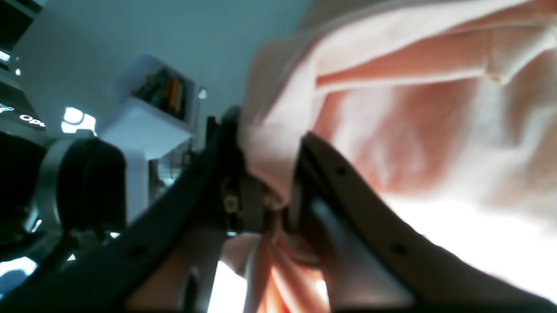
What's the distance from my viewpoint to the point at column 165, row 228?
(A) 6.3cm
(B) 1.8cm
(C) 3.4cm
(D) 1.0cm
(A)
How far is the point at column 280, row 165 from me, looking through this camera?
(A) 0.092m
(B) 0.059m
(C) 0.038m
(A)
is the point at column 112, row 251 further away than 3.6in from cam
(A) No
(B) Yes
(A)
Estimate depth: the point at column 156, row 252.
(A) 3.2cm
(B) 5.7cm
(B)
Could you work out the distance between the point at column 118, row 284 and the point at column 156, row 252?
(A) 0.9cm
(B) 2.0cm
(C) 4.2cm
(A)
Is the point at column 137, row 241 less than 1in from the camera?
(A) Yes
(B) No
(B)
